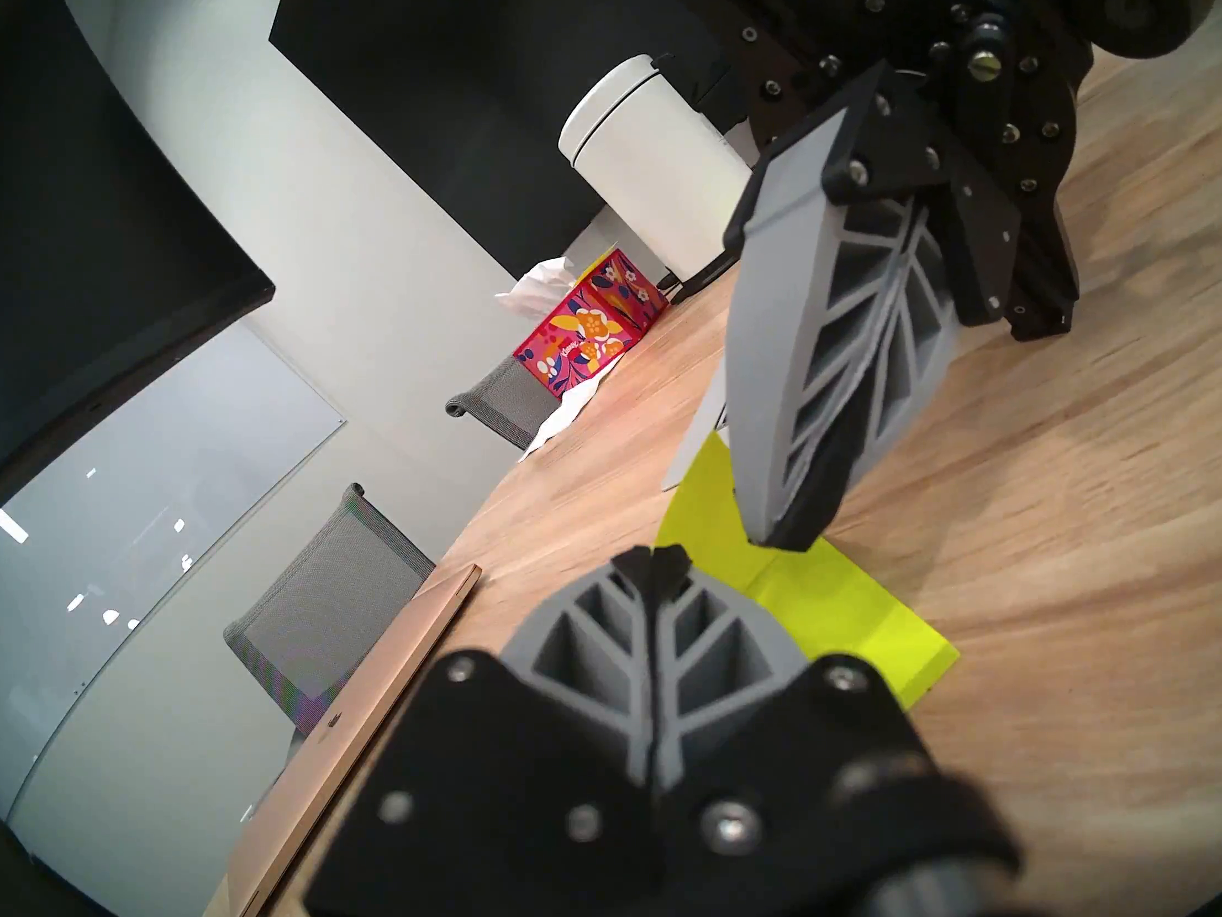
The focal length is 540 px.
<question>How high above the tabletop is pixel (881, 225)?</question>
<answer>0.070 m</answer>
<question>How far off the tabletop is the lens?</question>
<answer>0.100 m</answer>
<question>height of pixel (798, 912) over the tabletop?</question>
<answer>0.050 m</answer>
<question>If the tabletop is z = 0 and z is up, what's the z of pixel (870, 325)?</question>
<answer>0.061 m</answer>
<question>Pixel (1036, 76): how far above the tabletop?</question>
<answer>0.071 m</answer>
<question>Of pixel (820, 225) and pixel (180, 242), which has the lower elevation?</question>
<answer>pixel (820, 225)</answer>
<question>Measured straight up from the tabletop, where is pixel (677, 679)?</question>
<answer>0.051 m</answer>
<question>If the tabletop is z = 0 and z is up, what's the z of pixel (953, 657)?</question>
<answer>0.000 m</answer>
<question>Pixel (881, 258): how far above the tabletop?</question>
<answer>0.066 m</answer>
